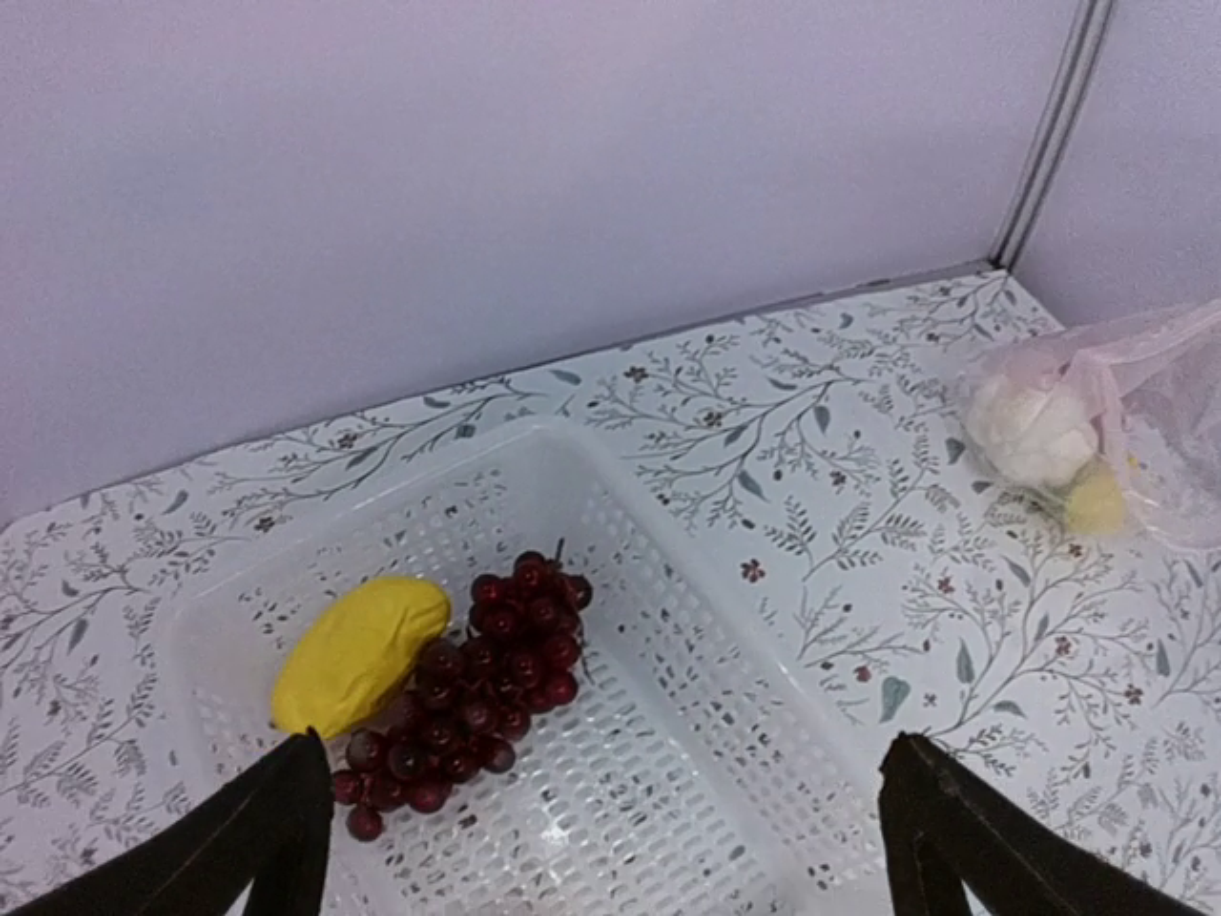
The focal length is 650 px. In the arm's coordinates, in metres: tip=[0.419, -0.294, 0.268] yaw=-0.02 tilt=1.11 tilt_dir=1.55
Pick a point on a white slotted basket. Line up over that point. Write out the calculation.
White slotted basket: at (689, 791)
Spot straight below the gripper: (608, 854)
Gap right in the image ≈ 0.044 m
Gap up in the image ≈ 0.036 m
Image right, in the arm's axes = (cos(yaw), sin(yaw)) = (cos(-0.02), sin(-0.02)) = (1.000, -0.020)
Image up, in the arm's axes = (-sin(yaw), cos(yaw)) = (0.020, 1.000)
Move = gap right · image right + gap up · image up = 0.044 · (1.000, -0.020) + 0.036 · (0.020, 1.000) = (0.045, 0.035) m
New position = tip + move = (0.419, -0.294) + (0.045, 0.035) = (0.464, -0.259) m
Length of the move = √(0.045² + 0.035²) = 0.057 m
Lined up before the move (within 0.02 m)? 0.057 ≥ 0.02, so no
